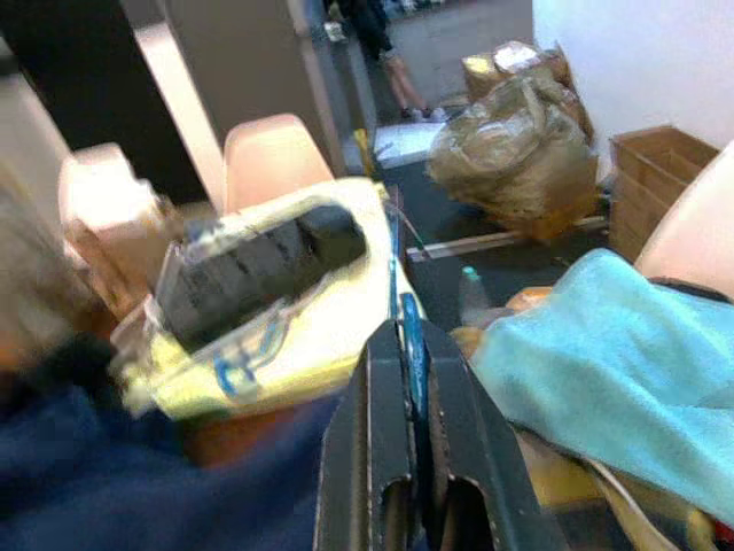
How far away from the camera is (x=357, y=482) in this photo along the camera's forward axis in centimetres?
6.5

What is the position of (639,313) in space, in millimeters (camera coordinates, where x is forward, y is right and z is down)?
(349, 207, 34)

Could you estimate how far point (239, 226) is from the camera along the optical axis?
57.7cm

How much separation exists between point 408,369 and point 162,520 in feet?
0.601

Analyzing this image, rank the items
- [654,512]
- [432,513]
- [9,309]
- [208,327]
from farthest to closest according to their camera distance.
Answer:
[9,309], [208,327], [654,512], [432,513]

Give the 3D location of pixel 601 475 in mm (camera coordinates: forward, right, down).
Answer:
(315, 162, 142)

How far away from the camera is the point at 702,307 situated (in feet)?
1.128

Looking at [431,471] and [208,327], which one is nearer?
[431,471]

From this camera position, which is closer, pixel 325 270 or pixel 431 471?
pixel 431 471

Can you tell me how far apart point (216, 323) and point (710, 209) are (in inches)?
18.59

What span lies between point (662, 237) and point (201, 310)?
0.459 metres

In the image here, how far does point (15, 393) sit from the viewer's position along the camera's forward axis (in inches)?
10.03

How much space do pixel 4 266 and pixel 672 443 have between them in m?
0.627

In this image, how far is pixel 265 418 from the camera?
0.346 meters

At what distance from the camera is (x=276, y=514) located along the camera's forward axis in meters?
0.213

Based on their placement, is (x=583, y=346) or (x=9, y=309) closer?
(x=583, y=346)

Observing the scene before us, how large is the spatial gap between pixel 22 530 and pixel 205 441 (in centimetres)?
14.4

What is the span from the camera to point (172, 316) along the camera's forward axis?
0.382 meters

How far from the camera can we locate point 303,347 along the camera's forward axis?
371 mm

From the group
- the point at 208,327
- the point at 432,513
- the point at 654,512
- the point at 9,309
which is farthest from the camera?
the point at 9,309

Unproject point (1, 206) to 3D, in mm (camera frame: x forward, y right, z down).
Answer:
(504, -399, -68)

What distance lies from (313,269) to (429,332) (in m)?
0.323

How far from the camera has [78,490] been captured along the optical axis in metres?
0.226
